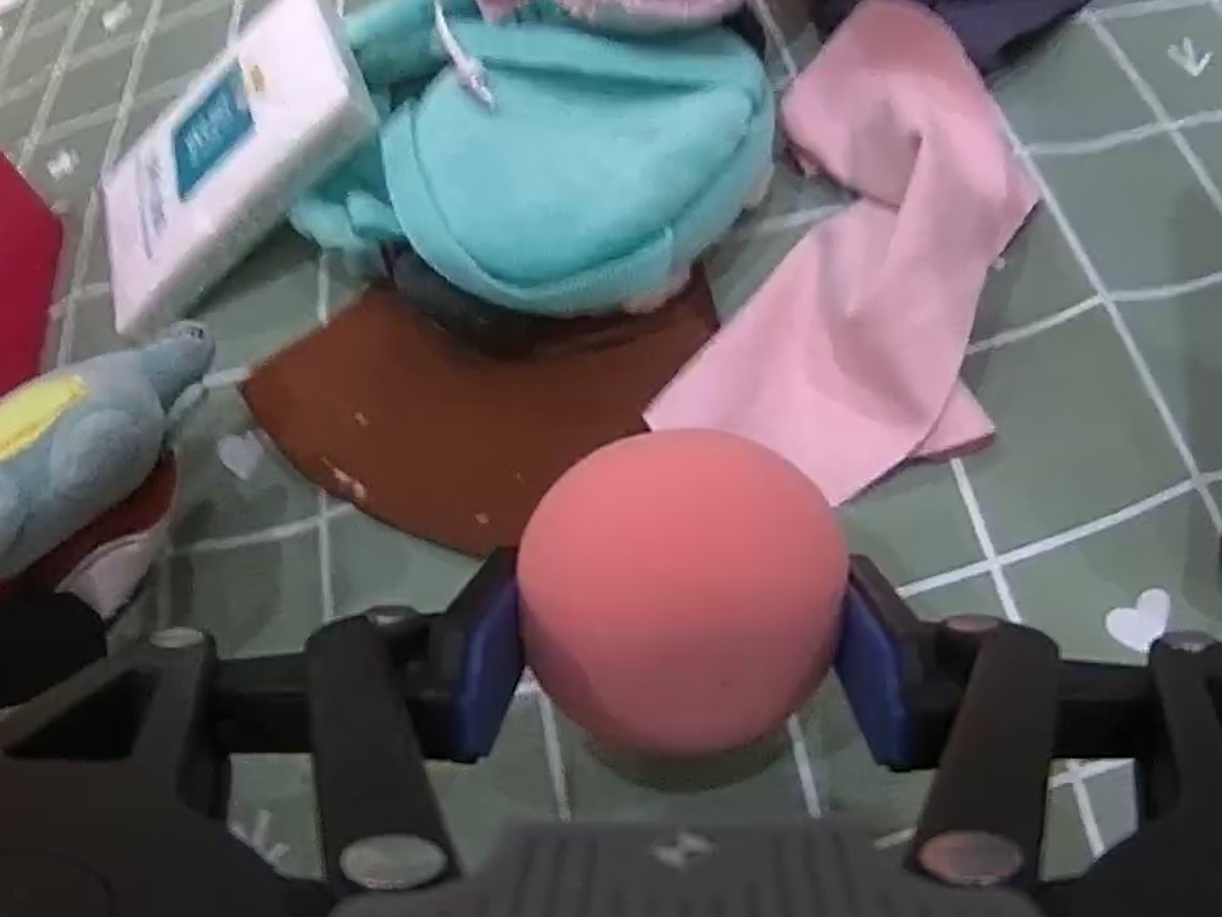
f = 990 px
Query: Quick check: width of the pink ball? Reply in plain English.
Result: Best guess: 4.4 centimetres.
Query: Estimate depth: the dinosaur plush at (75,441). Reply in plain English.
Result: It's 14.0 centimetres away.
